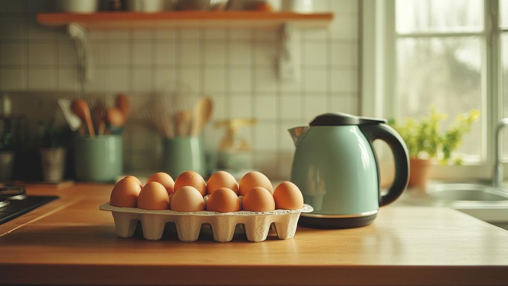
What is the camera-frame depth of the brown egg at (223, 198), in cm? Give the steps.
Opposite edges: (205, 203), (240, 203)
True size parallel to the image plane: about 5.6 cm
Size in the image = 240 - 205 = 35 px
Focal length: about 420 px
Distance from the camera = focal length * true size / size in the image = 420 * 5.6 / 35 = 67.2 cm
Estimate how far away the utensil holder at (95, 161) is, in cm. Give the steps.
Opposite edges: (74, 158), (123, 158)
True size parallel to the image plane: about 18.6 cm
Size in the image = 123 - 74 = 49 px
Distance from the camera = focal length * true size / size in the image = 420 * 18.6 / 49 = 159.4 cm
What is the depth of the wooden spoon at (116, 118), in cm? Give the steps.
Opposite edges: (115, 107), (115, 127)
True size parallel to the image plane: about 7.5 cm
Size in the image = 127 - 107 = 20 px
Distance from the camera = focal length * true size / size in the image = 420 * 7.5 / 20 = 157.5 cm
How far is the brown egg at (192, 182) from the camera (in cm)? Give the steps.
Opposite edges: (173, 185), (206, 185)
True size parallel to the image plane: about 5.9 cm
Size in the image = 206 - 173 = 33 px
Distance from the camera = focal length * true size / size in the image = 420 * 5.9 / 33 = 75.1 cm
